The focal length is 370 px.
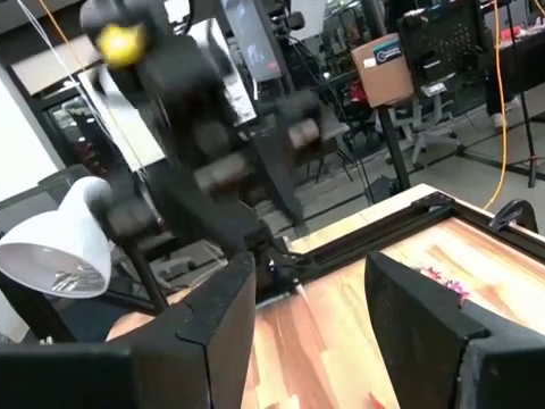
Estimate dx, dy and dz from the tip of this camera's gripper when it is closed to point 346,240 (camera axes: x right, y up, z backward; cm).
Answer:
(13.3, -5.2, -60.9)

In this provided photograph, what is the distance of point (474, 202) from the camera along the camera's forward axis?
2311 mm

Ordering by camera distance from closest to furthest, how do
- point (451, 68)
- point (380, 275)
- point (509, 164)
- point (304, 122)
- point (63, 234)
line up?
point (380, 275) < point (304, 122) < point (63, 234) < point (451, 68) < point (509, 164)

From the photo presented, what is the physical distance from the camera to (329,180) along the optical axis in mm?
3732

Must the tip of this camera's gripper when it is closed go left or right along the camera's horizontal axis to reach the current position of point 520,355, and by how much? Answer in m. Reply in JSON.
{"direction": "right", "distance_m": 0.020}

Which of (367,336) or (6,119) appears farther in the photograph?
(6,119)

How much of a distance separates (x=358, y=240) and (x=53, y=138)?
3452mm

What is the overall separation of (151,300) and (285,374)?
9.28 inches

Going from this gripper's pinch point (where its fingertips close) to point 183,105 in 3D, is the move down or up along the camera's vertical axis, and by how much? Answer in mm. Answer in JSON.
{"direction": "up", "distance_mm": 85}

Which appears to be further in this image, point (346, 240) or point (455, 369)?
point (346, 240)

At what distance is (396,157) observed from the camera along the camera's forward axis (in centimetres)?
268.8

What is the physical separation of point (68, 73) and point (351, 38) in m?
2.488

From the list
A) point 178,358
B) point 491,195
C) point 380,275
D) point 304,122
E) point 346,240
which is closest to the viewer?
point 178,358

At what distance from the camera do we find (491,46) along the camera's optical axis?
83.15 inches

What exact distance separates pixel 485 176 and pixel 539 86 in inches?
72.34

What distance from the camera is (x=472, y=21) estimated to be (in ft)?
6.718

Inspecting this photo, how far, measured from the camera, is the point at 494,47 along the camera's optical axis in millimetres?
2092

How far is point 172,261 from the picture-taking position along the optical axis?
3.178m

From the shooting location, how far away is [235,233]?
9.23 inches

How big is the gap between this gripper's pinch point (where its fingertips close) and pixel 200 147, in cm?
18.5

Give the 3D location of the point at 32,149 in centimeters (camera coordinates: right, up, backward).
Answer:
(-205.1, 47.0, -315.7)

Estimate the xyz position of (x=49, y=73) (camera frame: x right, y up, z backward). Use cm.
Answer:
(-190.6, 112.1, -315.2)

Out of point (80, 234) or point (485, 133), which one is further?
point (485, 133)

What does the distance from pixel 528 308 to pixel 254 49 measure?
1.022 meters

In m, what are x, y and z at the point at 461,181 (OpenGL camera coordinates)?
(1.387, 0.170, -2.654)

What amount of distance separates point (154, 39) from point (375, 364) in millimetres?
416

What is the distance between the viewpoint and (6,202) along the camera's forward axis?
1.754 metres
